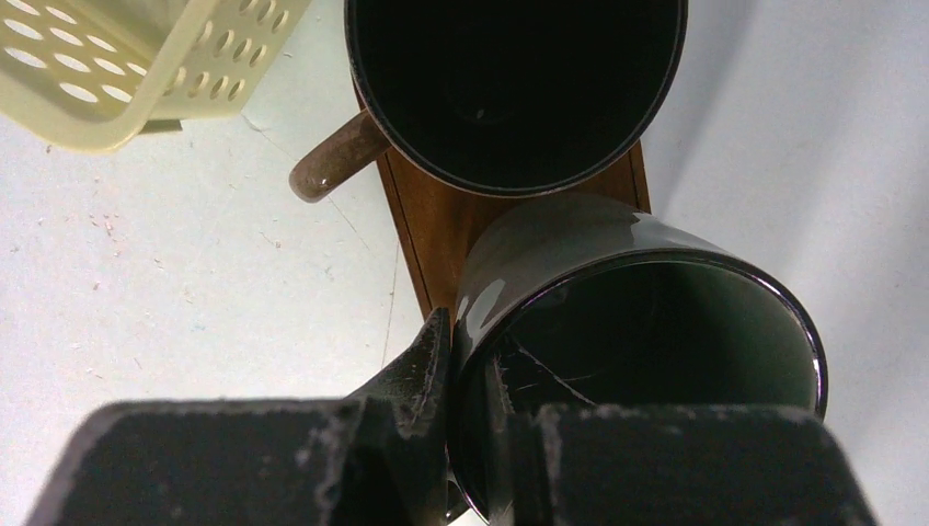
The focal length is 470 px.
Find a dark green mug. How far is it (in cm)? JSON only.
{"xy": [657, 318], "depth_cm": 17.7}
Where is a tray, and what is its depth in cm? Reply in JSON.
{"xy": [436, 236], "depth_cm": 18.8}
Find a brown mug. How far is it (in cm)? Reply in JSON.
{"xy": [515, 88], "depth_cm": 17.0}
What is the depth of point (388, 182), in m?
0.182
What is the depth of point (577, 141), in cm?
10.9
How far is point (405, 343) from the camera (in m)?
0.229
